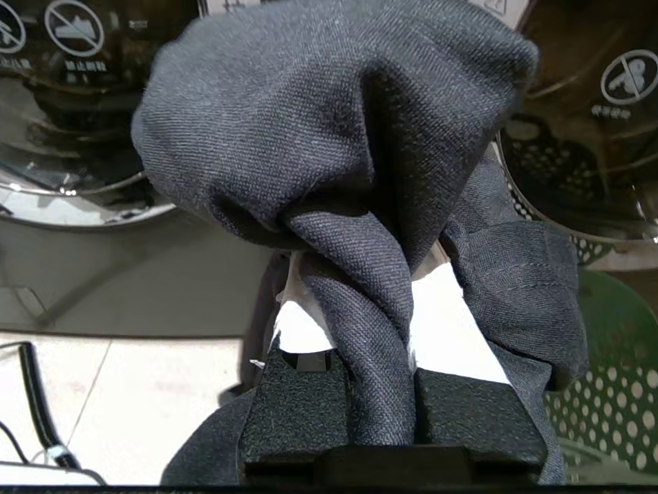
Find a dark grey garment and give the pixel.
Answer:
(330, 135)

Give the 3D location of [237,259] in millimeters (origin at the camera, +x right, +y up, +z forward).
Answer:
(-138, -17, 671)

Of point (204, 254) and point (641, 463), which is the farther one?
point (204, 254)

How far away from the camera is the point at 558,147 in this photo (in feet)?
1.618

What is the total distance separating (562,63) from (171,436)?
28.72 inches

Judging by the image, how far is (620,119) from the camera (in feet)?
1.538

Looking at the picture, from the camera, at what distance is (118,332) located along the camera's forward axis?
0.787m

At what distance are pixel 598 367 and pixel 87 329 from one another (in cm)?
82.0

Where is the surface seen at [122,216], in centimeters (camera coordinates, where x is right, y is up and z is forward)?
(-27.4, 4.1, 58.9)

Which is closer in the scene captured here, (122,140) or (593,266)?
(122,140)

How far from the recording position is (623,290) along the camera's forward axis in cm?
58.5

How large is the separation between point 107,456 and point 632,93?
833 millimetres

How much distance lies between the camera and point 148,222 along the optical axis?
0.604 metres

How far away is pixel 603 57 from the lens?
425 millimetres

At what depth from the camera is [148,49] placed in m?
0.456

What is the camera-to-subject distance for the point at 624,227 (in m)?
0.560

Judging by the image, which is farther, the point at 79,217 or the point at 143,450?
the point at 143,450

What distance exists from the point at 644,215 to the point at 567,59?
24.8 centimetres
